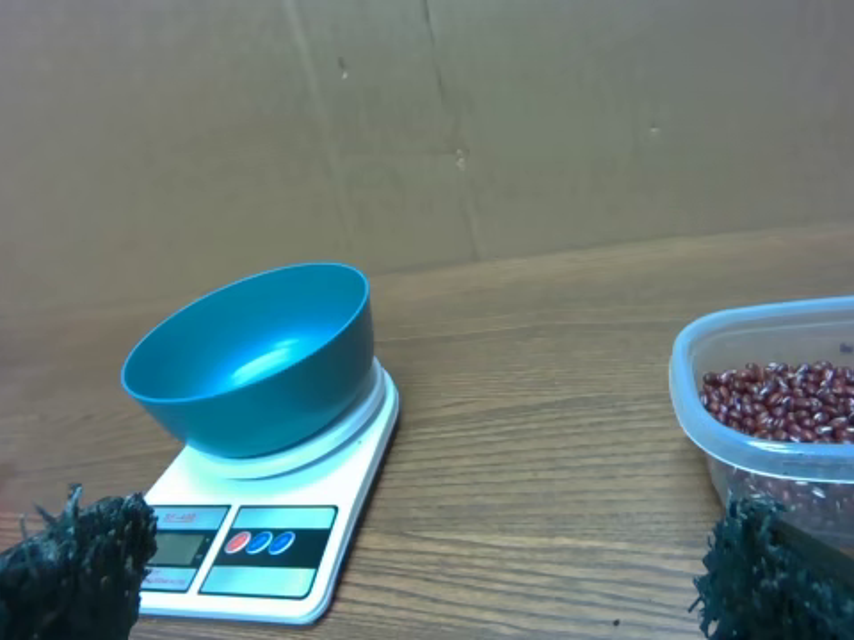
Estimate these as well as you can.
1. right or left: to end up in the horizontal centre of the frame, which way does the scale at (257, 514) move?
Right.
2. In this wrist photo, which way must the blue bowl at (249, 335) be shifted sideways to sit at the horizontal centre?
Right.
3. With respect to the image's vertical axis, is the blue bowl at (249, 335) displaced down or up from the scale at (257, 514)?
Up.
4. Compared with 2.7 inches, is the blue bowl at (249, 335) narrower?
No.
